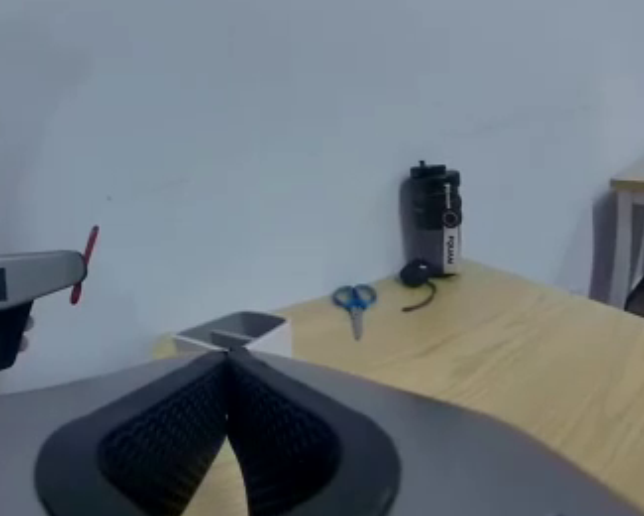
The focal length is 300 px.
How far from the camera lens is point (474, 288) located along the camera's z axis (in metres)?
0.50

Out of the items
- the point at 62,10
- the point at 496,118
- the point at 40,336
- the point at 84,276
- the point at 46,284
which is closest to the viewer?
the point at 46,284

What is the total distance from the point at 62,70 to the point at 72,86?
34 mm

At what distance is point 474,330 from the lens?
39.8 centimetres

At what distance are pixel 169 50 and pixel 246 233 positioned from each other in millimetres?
316

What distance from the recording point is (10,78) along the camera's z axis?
243 millimetres

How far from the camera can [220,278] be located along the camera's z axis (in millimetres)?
467

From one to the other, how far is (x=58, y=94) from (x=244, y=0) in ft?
1.12

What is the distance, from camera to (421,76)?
1.703 feet

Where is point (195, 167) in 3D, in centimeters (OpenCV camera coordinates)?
(-18.6, -13.4, 40.6)

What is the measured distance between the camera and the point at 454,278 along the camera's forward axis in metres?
0.54

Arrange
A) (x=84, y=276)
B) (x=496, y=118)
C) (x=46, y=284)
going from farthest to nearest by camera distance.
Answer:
(x=496, y=118) > (x=84, y=276) > (x=46, y=284)

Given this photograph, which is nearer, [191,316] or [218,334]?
[218,334]

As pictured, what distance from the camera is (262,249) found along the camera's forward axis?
48.1 centimetres

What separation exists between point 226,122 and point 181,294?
0.29 metres

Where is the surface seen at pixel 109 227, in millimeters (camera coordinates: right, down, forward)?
(-316, -37, 376)

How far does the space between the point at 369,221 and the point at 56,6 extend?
2.144ft

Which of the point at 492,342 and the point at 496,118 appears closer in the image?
the point at 492,342

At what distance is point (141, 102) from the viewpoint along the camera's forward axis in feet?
1.14

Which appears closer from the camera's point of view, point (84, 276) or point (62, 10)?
point (84, 276)

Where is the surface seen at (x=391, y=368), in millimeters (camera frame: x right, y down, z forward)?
(82, 126, 358)

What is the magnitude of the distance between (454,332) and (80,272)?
41.9cm

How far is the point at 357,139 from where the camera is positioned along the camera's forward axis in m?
0.50
